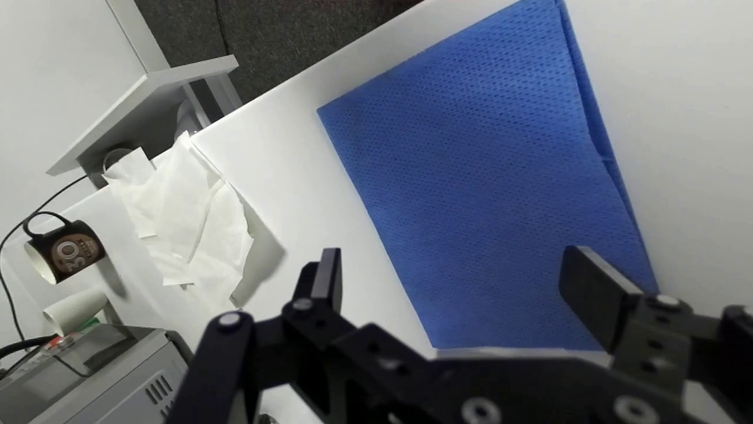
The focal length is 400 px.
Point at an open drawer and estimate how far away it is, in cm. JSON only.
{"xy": [141, 109], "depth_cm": 66.4}
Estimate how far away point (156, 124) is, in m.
0.832
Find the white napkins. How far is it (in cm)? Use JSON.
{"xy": [188, 218], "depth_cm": 51.8}
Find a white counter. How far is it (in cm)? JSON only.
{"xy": [277, 159], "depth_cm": 39.7}
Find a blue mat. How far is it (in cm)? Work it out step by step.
Location: (471, 176)
Opposite edges: (433, 46), (583, 350)
Size in pixels = √((583 - 433)² + (350 - 46)²) = 339 px
True size ≈ 24.7 cm
Distance = focal length × true size / size in pixels = 400 × 24.7 / 339 = 29.1 cm
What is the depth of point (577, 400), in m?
0.073
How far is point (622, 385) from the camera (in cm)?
7.5
